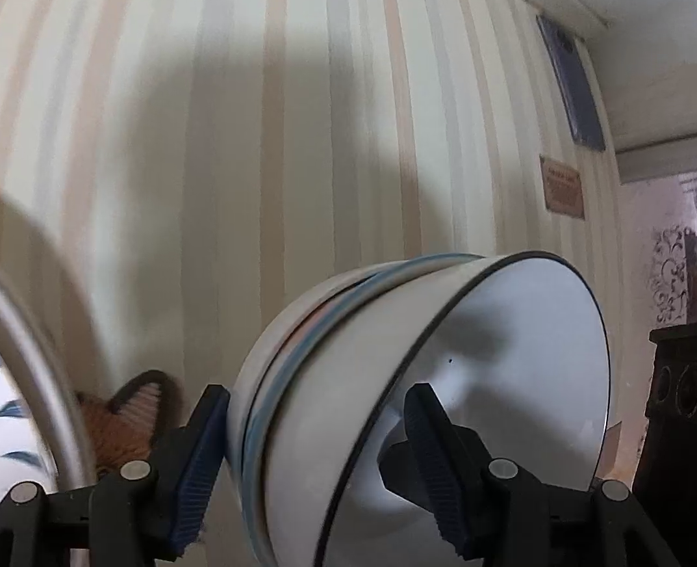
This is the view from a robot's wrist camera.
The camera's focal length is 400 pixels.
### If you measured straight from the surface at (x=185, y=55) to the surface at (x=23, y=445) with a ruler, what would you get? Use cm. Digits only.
19.8

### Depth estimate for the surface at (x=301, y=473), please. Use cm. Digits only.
7.4

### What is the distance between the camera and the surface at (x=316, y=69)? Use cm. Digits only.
20.6

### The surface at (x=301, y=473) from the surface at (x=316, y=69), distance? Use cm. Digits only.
20.8

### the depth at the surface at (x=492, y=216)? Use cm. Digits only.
26.7

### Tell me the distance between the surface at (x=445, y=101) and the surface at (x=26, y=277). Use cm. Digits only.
27.0

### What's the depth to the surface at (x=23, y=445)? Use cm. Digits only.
10.8

